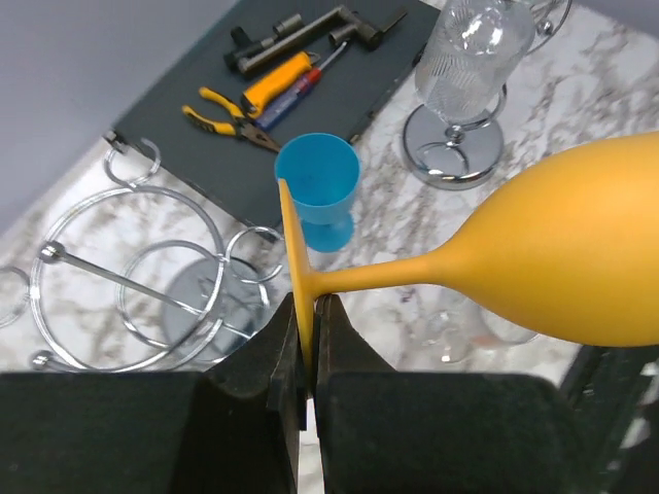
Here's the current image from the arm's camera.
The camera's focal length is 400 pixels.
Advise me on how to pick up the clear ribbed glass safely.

Grip it gently around its sides and lift it slowly clear of the metal holder so it doesn't knock against the wire.

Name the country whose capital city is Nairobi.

Kenya

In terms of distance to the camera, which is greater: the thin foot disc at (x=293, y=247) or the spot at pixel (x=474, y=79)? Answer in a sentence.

Given the thin foot disc at (x=293, y=247) and the spot at pixel (x=474, y=79), the farther one from the lens is the spot at pixel (x=474, y=79).

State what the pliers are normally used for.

Gripping, bending or cutting things like wire

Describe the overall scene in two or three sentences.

A dark gripper holds an orange goblet by its base above a white and grey marbled surface. Around it are a blue goblet, a shiny wire rack with rings, and a clear glass in a metal holder. A few hand tools lie on a dark mat or panel at the back.

